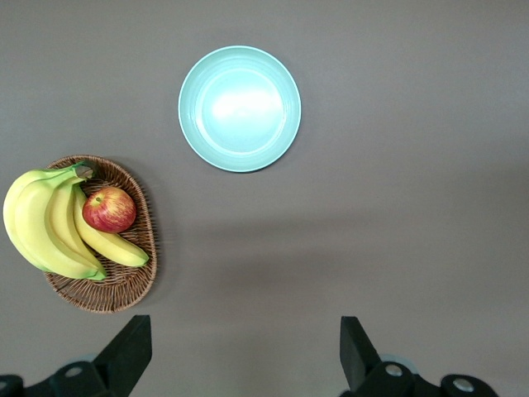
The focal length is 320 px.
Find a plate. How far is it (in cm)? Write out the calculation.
Pixel: (240, 102)
Edge pixels: (239, 45), (239, 171)
Apparent size = 171 − 45 = 126 px
True size ≈ 19.8 cm
Distance from the camera = focal length × true size / apparent size = 320 × 19.8 / 126 = 50.3 cm
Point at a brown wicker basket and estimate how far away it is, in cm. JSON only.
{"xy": [126, 285], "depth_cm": 57.9}
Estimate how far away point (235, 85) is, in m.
0.53
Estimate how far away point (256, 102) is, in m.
0.53
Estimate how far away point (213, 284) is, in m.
0.59
